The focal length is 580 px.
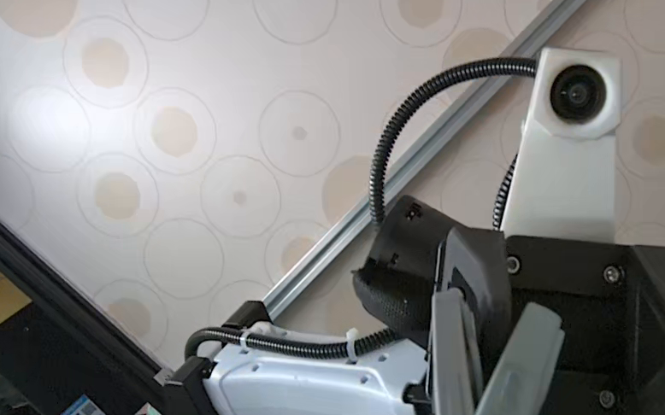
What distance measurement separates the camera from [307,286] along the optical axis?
803 mm

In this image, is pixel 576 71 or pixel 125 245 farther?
pixel 125 245

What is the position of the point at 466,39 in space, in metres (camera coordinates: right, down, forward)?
(0.174, -0.202, 0.720)

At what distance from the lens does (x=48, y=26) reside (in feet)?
2.686

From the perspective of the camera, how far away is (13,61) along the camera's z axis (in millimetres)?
834

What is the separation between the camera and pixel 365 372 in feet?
1.249

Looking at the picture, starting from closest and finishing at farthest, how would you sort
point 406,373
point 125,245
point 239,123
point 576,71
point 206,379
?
point 576,71 → point 406,373 → point 206,379 → point 239,123 → point 125,245

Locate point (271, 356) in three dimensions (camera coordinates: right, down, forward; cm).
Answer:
(-3.9, 10.2, 44.2)

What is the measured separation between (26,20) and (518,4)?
23.95 inches

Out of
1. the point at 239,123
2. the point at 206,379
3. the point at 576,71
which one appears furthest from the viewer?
the point at 239,123

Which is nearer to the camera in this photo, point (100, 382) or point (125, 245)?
point (125, 245)

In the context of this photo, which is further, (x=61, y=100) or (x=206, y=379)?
(x=61, y=100)

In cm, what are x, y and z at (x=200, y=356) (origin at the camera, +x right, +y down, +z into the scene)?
(-9.4, 10.7, 47.9)

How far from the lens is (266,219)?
2.646 feet

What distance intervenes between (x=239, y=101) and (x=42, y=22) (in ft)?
0.817

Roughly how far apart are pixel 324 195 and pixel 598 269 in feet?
1.935

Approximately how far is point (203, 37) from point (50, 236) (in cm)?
31.7

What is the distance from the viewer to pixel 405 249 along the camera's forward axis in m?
0.308

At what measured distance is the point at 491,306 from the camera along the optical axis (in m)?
0.164

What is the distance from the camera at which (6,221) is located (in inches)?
34.23

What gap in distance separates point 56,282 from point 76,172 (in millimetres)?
137

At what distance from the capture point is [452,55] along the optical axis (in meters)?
0.727

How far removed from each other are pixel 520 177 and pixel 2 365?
95.2 cm
